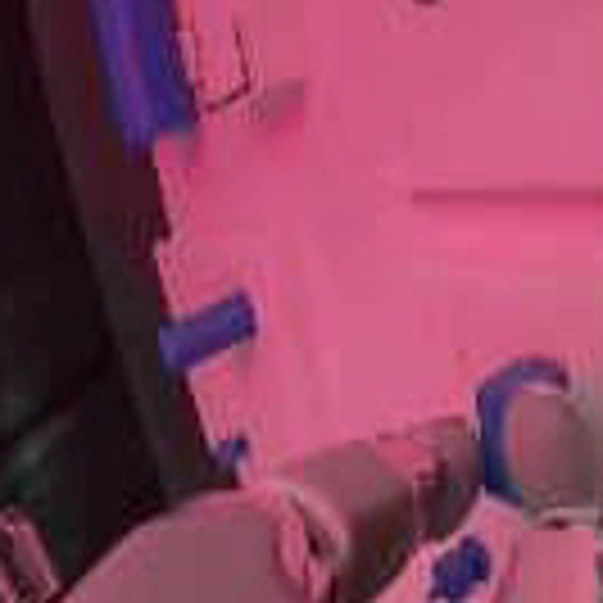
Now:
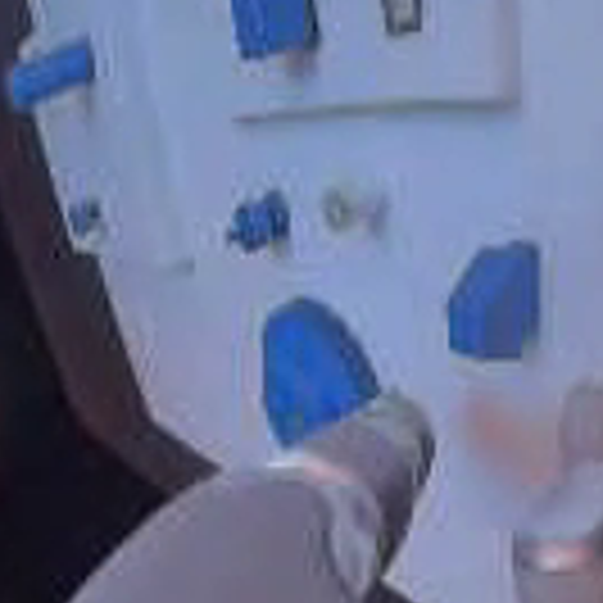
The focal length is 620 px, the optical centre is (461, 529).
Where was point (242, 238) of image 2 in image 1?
[446, 596]
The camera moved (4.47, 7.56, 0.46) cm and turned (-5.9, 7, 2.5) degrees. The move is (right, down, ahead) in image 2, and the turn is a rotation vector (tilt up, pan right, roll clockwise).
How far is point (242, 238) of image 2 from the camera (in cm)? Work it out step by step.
Match in image 1: (446, 596)
Lens distortion: too large to triangulate
Estimated depth ~ 19.2 cm
